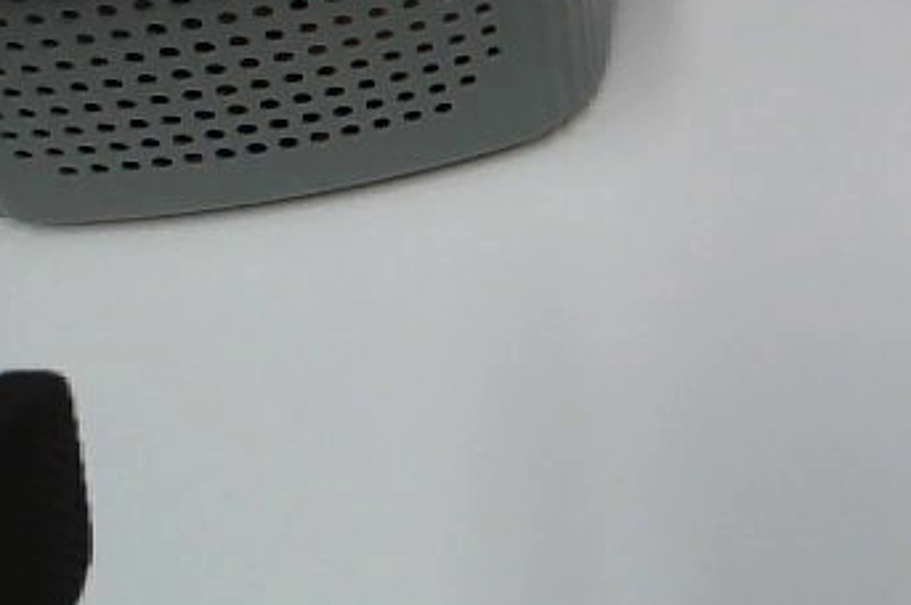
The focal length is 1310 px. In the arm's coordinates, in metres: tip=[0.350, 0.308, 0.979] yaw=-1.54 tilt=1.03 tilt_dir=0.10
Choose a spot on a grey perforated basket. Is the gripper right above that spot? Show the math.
Grey perforated basket: at (288, 41)
Where the gripper would land: below the picture
Gap right in the picture ~ -0.107 m
Gap up in the picture ~ 0.207 m
Picture right, in the arm's axes = (cos(yaw), sin(yaw)) = (cos(-1.54), sin(-1.54)) = (0.031, -1.000)
Picture up, in the arm's axes = (-sin(yaw), cos(yaw)) = (1.000, 0.031)
Move = gap right * picture right + gap up * picture up = -0.107 * (0.031, -1.000) + 0.207 * (1.000, 0.031) = (0.204, 0.113) m
Target = tip + move = (0.350, 0.308) + (0.204, 0.113) = (0.554, 0.421) m
Distance to move = sqrt(0.204**2 + 0.113**2) = 0.233 m
Lined up (within 0.02 m)? 0.233 >= 0.02, so no
